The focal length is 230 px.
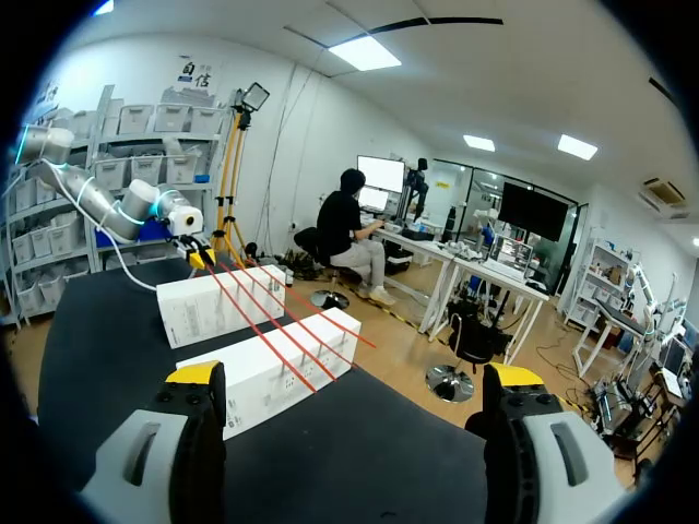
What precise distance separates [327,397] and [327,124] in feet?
10.90

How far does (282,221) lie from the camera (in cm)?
285.3

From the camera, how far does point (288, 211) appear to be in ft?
9.46

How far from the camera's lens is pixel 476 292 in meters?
2.69

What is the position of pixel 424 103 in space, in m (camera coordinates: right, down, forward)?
(1.048, -2.486, 2.736)

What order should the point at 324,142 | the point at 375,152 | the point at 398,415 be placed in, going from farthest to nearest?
the point at 375,152 > the point at 324,142 > the point at 398,415

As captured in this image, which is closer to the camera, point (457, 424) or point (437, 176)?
point (457, 424)

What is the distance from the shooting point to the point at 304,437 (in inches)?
9.90

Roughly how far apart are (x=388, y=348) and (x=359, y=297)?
0.80m

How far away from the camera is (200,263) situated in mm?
425

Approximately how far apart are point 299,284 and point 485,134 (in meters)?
3.88

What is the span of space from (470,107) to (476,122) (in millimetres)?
525

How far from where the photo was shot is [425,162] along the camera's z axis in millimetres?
3156

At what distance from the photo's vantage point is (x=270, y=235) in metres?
2.79

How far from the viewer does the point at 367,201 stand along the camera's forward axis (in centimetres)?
262.4

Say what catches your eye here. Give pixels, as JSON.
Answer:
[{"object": "tape strips", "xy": [260, 330]}]

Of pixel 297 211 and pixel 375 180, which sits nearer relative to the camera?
pixel 375 180

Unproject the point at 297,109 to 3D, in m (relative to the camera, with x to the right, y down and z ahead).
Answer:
(-0.724, -1.975, 2.340)
